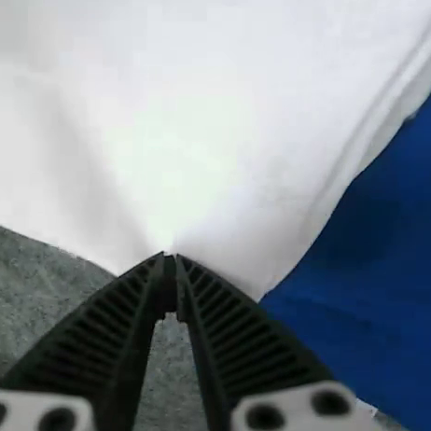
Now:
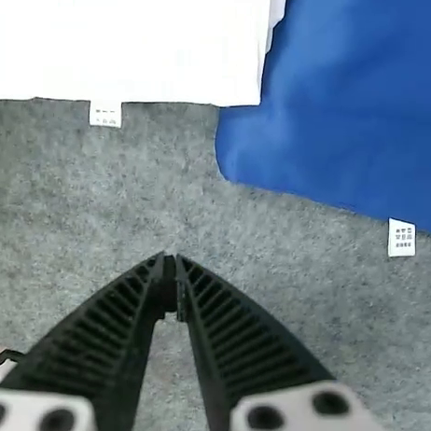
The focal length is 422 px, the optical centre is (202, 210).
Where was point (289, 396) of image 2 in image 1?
on the gripper
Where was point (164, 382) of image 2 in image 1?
hidden
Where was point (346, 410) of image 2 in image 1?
on the gripper
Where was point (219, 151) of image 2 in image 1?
hidden
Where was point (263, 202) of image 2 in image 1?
hidden
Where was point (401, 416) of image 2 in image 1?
out of view
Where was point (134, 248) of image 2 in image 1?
hidden
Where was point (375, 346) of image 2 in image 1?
out of view
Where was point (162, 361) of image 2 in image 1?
hidden
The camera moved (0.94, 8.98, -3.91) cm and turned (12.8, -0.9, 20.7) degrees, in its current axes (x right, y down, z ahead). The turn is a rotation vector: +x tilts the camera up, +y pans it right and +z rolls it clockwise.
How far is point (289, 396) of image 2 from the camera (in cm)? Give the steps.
Match in image 1: it moves with the camera, so can't triangulate
Depth by eye ≈ 7.7 cm
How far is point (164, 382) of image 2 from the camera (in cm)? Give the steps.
Match in image 1: hidden, so can't triangulate
Depth by eye ≈ 26.4 cm
